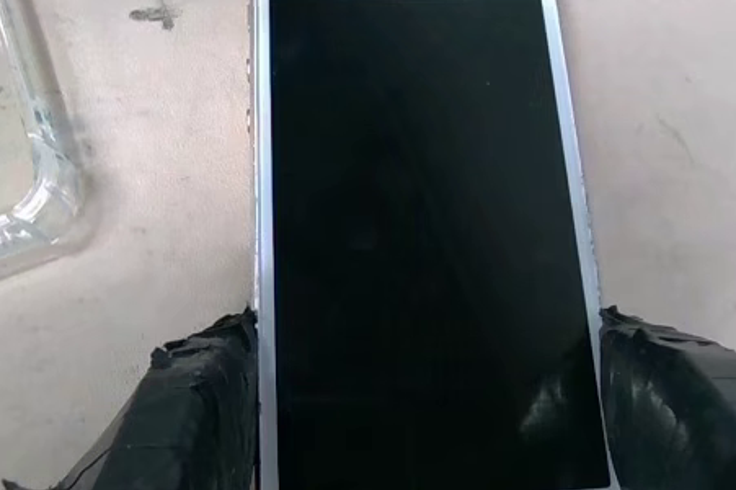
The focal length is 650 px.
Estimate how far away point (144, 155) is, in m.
0.114
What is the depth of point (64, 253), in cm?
10.8
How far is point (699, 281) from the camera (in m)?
0.116
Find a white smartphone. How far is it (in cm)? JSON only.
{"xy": [434, 466], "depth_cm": 9.6}
